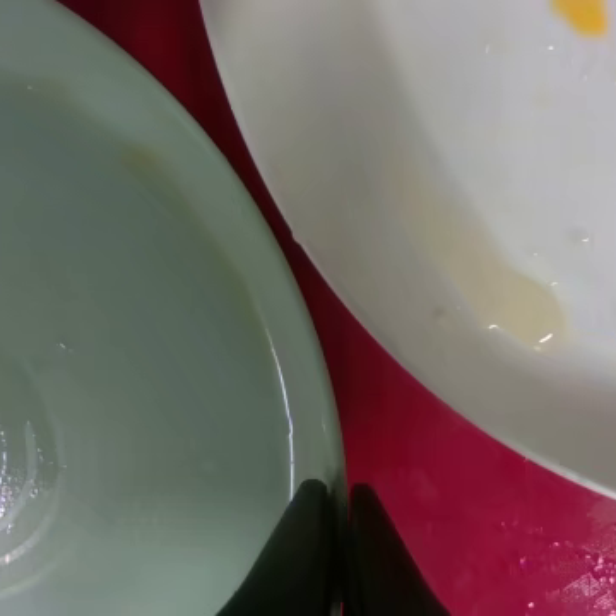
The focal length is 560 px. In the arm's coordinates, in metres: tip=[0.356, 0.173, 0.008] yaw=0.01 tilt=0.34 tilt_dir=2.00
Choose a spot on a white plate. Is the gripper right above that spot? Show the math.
White plate: pixel (615, 225)
Where the gripper would land: (343, 479)
Error right in the image ≈ 0.045 m
Error up in the image ≈ 0.049 m
Image right, in the arm's axes = (cos(yaw), sin(yaw)) = (cos(0.01), sin(0.01)) = (1.000, 0.010)
Image up, in the arm's axes = (-sin(yaw), cos(yaw)) = (-0.010, 1.000)
Move = error right · image right + error up · image up = 0.045 · (1.000, 0.010) + 0.049 · (-0.010, 1.000) = (0.045, 0.049) m
Goal = tip + move = (0.356, 0.173) + (0.045, 0.049) = (0.401, 0.222) m
Length of the move = √(0.045² + 0.049²) = 0.067 m
Lined up (within 0.02 m)? 0.067 ≥ 0.02, so no
